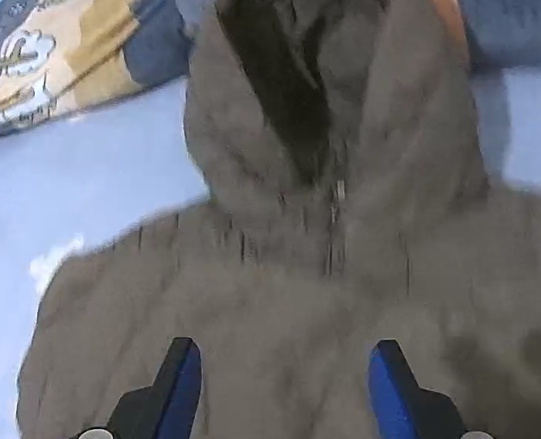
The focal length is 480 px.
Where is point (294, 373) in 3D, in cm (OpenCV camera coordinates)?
(1.4, 9.1, 27.0)

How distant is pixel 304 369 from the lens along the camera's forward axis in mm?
270

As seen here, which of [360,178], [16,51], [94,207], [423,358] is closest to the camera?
[423,358]

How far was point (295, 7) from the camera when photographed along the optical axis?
17.79 inches

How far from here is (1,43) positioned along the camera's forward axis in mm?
722

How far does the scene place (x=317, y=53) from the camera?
47.8 centimetres

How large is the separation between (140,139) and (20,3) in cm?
52.1

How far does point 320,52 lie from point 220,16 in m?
0.125

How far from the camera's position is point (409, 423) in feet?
0.272

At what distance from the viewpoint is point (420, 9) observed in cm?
33.5

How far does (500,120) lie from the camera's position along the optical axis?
17.22 inches

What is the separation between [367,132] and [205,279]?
0.168 m

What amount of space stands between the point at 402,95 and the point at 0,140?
2.342ft

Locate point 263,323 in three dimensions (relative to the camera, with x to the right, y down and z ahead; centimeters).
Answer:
(-0.4, 6.7, 30.0)

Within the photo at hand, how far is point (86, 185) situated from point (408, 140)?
0.412 metres

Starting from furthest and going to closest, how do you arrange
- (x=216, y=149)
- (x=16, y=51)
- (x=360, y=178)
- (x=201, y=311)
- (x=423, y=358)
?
(x=16, y=51)
(x=216, y=149)
(x=360, y=178)
(x=201, y=311)
(x=423, y=358)

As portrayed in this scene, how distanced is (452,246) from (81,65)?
0.560 m

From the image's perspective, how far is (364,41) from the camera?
44.8 cm

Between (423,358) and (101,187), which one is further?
(101,187)

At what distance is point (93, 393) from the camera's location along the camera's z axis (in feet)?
0.998

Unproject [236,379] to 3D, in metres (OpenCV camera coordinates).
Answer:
(-0.021, 0.098, 0.278)

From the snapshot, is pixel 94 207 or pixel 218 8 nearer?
pixel 218 8

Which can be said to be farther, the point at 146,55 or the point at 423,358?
the point at 146,55
